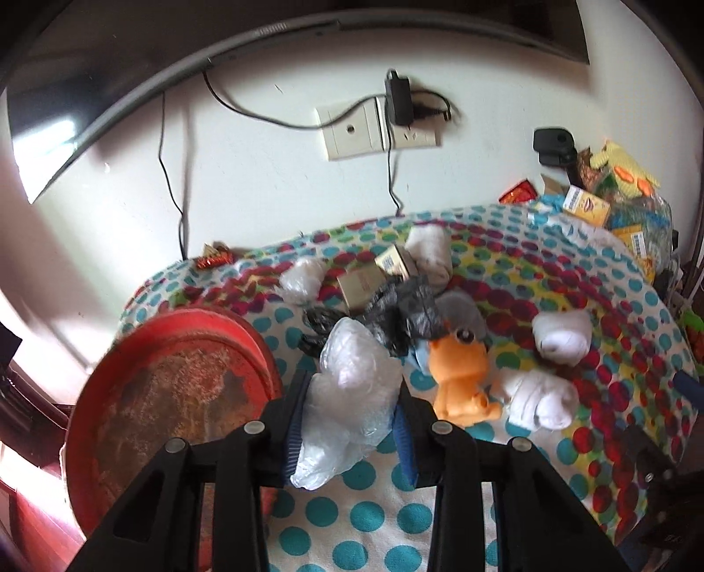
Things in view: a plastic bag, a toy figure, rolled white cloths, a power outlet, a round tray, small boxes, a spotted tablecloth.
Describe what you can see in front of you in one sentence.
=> My gripper is around a crumpled clear plastic bag above a table with a colourful dotted cloth, which holds a round tray, a small toy, rolled white cloths, dark plastic bags and small boxes, with a screen and a power outlet on the wall behind.
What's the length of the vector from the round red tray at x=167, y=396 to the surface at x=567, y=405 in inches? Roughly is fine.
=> Approx. 15 inches.
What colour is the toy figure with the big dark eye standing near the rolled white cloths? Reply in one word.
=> Orange
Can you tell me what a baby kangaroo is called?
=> A joey
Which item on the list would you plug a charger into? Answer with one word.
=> Outlet
